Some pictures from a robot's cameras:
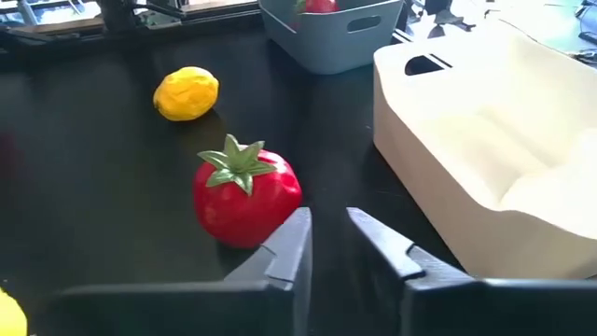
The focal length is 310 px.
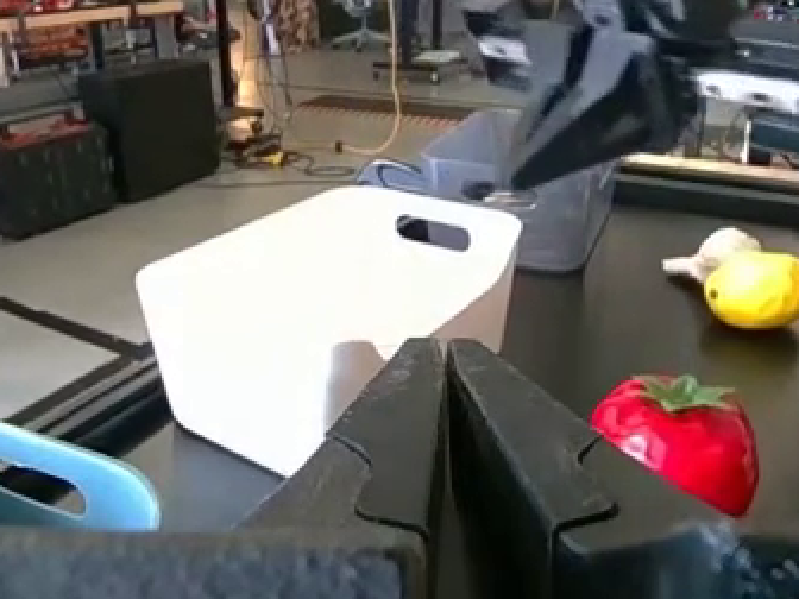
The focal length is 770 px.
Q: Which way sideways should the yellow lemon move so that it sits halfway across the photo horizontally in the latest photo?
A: left
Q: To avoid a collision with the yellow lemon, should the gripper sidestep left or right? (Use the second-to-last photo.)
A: right
